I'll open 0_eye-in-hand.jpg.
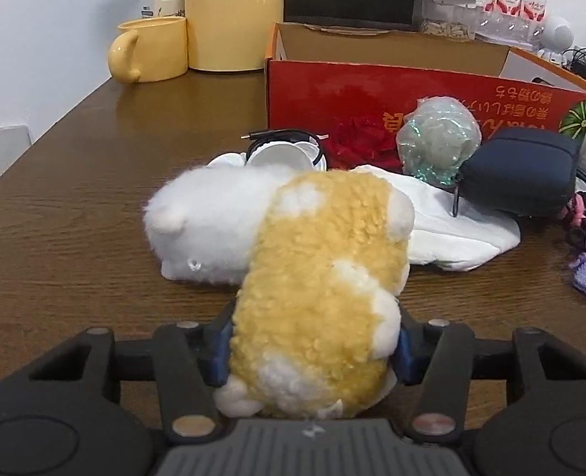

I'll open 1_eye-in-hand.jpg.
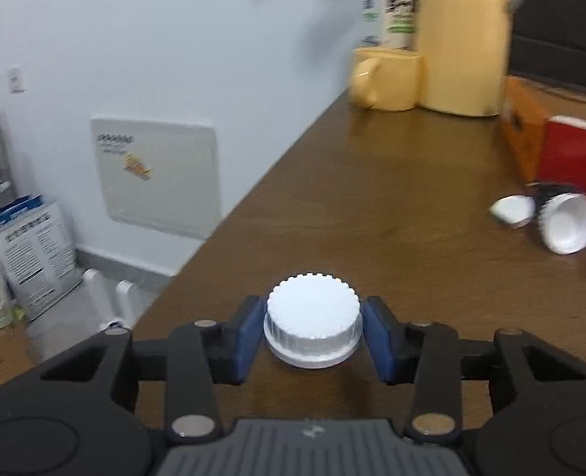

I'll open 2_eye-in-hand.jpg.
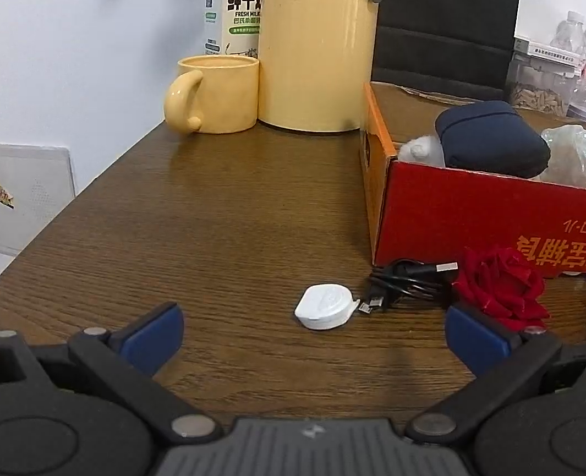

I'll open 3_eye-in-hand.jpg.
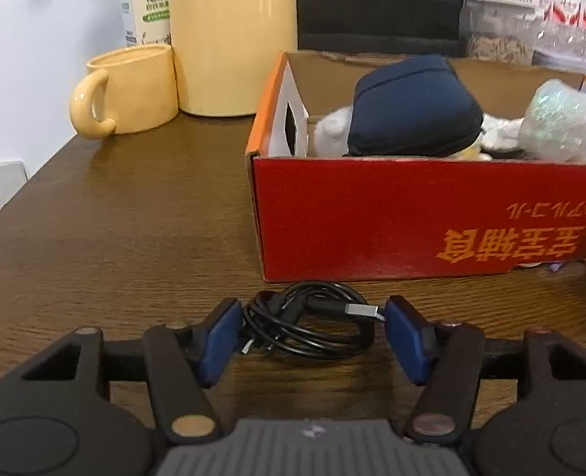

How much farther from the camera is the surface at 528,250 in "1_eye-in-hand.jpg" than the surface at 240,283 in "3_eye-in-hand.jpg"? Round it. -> 0.04 m.
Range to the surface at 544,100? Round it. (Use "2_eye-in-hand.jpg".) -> 0.52 m.
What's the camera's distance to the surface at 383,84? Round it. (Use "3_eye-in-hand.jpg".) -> 0.23 m.
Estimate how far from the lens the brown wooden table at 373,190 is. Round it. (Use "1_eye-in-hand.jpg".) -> 0.33 m.
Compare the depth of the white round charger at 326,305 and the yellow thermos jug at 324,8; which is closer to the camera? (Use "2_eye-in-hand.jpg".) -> The white round charger.
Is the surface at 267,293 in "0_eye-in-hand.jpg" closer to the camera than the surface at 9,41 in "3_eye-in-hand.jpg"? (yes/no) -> Yes.
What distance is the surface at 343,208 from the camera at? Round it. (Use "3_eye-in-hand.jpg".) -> 0.18 m.
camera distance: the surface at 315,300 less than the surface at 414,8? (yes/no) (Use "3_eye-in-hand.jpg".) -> Yes.
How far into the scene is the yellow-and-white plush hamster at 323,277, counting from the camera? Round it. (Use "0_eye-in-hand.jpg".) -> 0.12 m.
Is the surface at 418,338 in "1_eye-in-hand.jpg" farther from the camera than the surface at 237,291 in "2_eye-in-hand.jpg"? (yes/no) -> No.
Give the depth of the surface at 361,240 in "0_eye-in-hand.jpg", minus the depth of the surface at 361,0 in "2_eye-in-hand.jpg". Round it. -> -0.26 m.
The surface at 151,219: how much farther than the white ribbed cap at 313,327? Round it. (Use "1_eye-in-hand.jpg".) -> 1.04 m.
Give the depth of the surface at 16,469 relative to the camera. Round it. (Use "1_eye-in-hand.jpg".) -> 0.04 m.
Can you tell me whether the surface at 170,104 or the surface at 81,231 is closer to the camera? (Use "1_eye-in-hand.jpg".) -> The surface at 170,104.
